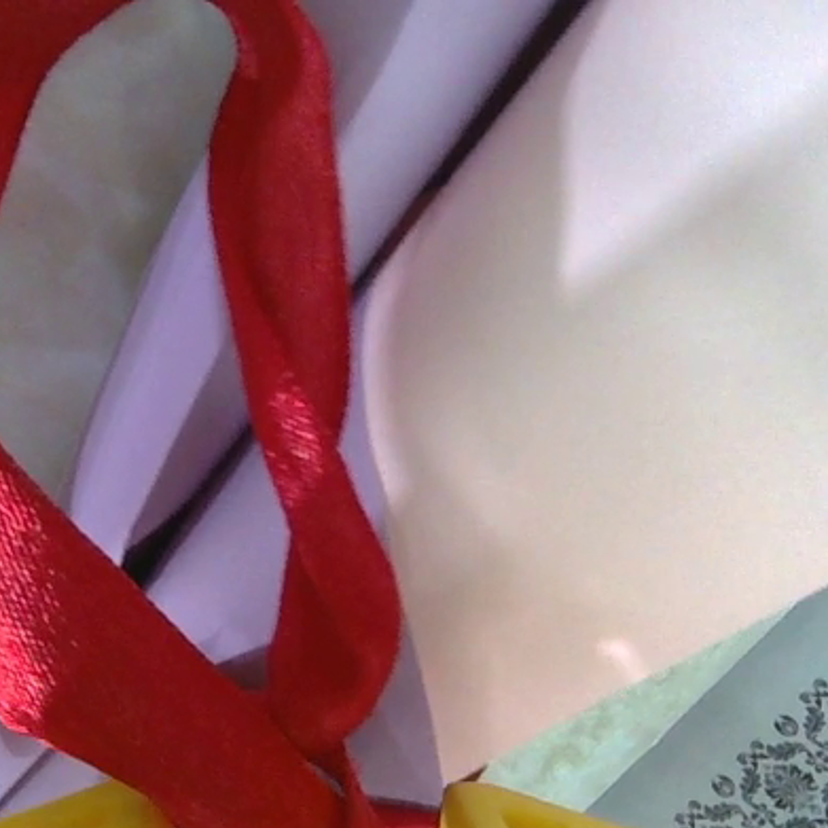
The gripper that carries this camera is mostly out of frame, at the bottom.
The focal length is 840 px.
- Move the end effector until it points at the paper located at (x=193, y=361) — how far in each direction, sideways and vertical (inches)? No need to be exact. Answer in a sentence.
- In the plane at right angles to the fingers, the tool must move to align with the paper located at (x=193, y=361) by 1 inch to the left and 2 inches up.
- fingertips to the paper located at (x=193, y=361), forward component along the gripper's pointing direction only (inches)? No need to be exact. Answer in a sentence.
- Only counting the approach direction, the paper located at (x=193, y=361) is forward of the fingertip plane by 1 inch.
